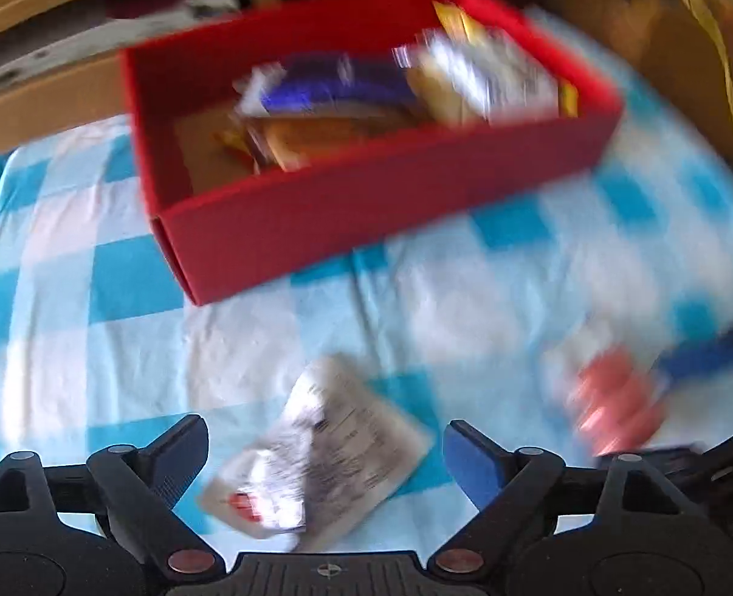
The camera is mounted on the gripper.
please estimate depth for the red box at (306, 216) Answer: 20.0 centimetres
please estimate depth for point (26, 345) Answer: 19.6 centimetres
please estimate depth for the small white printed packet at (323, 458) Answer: 17.4 centimetres
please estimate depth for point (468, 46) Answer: 24.0 centimetres
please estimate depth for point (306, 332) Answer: 21.6 centimetres
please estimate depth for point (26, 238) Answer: 23.5 centimetres
